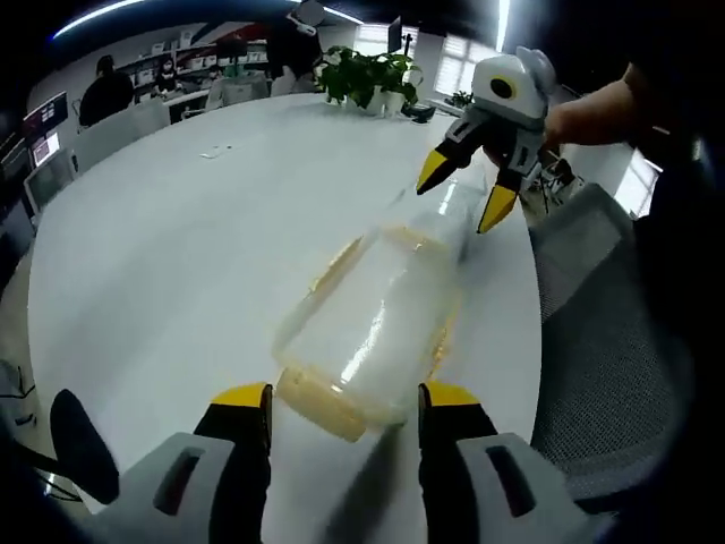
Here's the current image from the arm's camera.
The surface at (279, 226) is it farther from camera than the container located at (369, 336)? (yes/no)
yes
